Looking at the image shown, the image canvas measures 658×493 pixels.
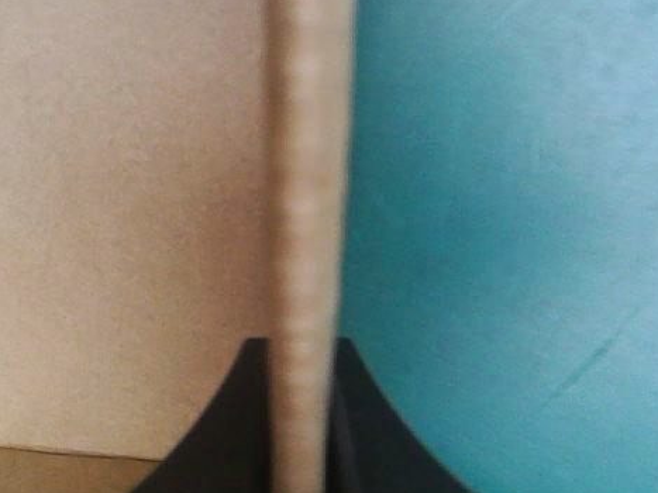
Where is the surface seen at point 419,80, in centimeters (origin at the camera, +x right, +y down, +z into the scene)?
(2.2, -4.0, 16.7)

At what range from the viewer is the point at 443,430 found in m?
0.192

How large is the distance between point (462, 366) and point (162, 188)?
90 mm

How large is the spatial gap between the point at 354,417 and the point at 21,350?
119mm

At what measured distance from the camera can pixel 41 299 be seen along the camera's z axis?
17.4 cm

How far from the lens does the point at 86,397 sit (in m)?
0.181

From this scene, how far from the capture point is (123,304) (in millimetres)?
173

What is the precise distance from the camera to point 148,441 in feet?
0.609

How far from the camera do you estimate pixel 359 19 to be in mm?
165

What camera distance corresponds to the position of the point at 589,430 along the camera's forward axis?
0.185 m

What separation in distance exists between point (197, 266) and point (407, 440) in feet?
0.301

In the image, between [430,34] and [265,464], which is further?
[430,34]

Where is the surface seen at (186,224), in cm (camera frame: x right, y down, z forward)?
(-3.4, -0.5, 16.5)

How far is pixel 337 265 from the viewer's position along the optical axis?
17.9 cm

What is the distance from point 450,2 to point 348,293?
0.252 feet

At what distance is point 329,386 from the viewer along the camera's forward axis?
0.332 ft

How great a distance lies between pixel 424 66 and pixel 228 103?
48mm

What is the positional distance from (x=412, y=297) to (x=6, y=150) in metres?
0.107

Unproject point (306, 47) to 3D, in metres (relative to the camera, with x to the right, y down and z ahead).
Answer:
(-0.005, -0.045, 0.154)

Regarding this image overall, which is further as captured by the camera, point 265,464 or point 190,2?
point 190,2
